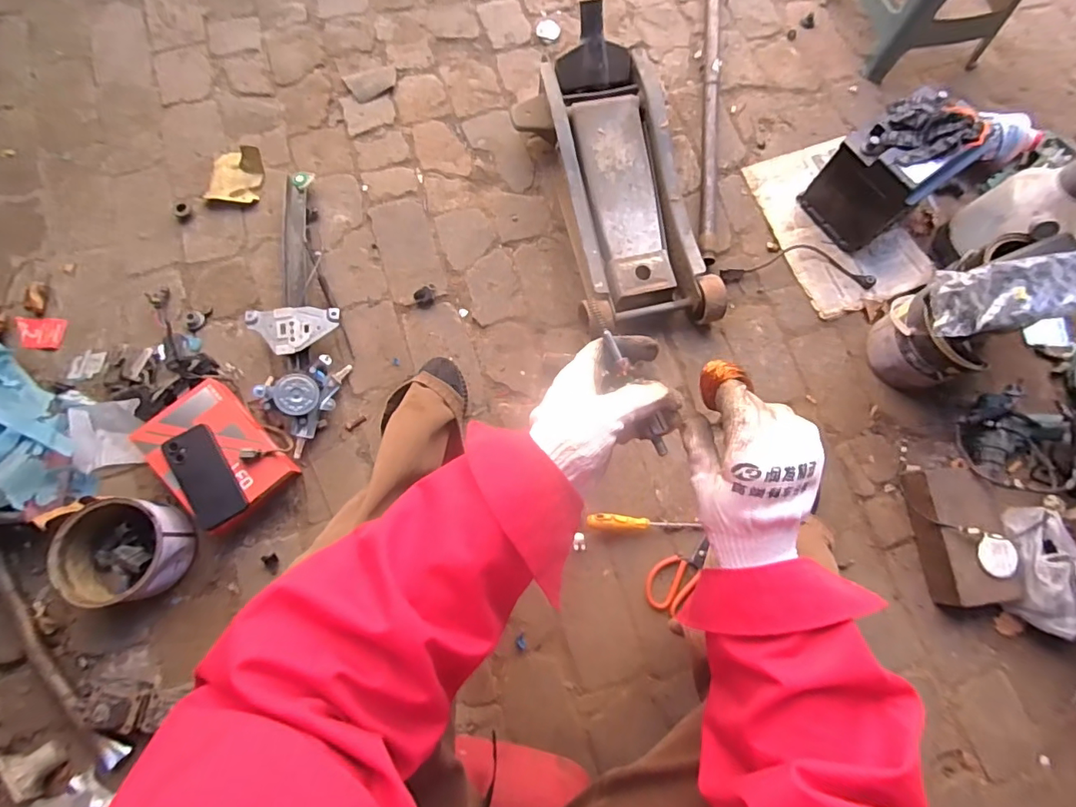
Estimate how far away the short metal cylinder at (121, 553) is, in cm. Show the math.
Opposite edges: (47, 553), (196, 553)
True size across the view ~ 23.0 cm
Apparent size = 196 - 47 = 149 px
Focal length ~ 500 px
Distance = focal length * true size / apparent size = 500 * 23.0 / 149 = 77.2 cm
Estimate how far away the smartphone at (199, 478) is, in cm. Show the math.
Opposite edges: (181, 433), (226, 523)
True size across the view ~ 15.9 cm
Apparent size = sqrt((226 - 181)**2 + (523 - 433)**2) = 101 px
Distance = focal length * true size / apparent size = 500 * 15.9 / 101 = 78.7 cm
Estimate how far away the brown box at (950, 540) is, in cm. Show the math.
Opposite edges: (940, 467), (980, 607)
True size across the view ~ 25.5 cm
Apparent size = sqrt((980 - 940)**2 + (607 - 467)**2) = 146 px
Distance = focal length * true size / apparent size = 500 * 25.5 / 146 = 87.3 cm
